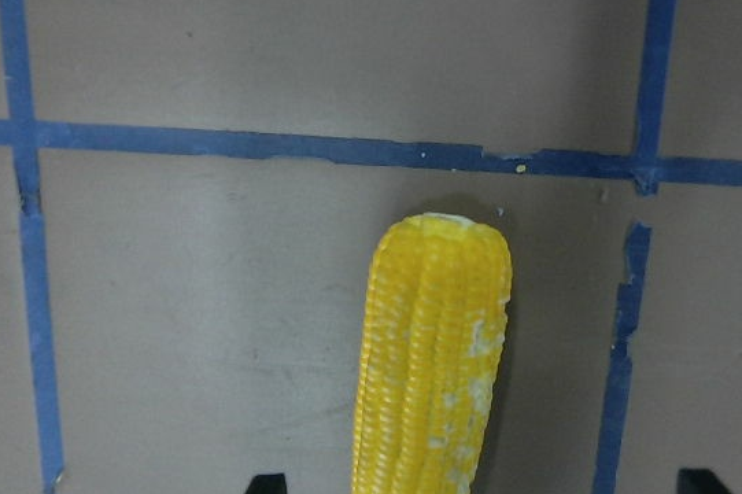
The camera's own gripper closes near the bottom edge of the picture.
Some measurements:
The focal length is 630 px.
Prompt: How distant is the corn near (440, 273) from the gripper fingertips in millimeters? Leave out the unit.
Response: 80

